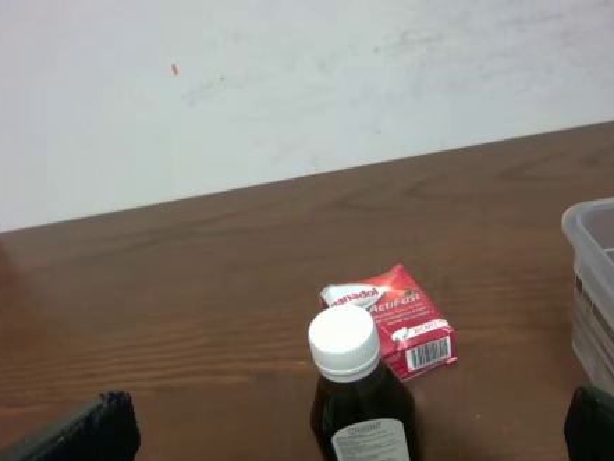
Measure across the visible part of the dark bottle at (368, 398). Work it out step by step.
Actual size ≈ 4.8 cm
Edge pixels: (313, 405), (410, 393)
Size in the image = √((410 − 313)² + (405 − 393)²) = 98 px
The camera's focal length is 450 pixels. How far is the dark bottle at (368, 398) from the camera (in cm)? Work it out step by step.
Distance from the camera = focal length × actual size ÷ size in the image = 450 × 4.8 ÷ 98 = 22.0 cm
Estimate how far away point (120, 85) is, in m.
0.554
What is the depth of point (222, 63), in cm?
53.8
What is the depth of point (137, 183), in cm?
62.7
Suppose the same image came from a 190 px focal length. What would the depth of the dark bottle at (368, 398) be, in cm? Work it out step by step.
Distance from the camera = focal length × actual size ÷ size in the image = 190 × 4.8 ÷ 98 = 9.3 cm
